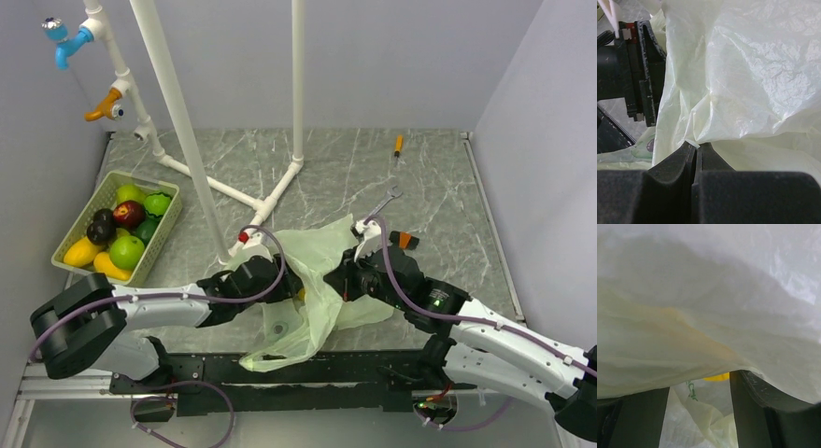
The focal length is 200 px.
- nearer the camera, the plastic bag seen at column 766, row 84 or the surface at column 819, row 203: the surface at column 819, row 203
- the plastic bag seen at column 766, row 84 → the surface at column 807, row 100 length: 30 mm
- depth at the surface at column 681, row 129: 157 mm
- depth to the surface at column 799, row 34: 150 mm
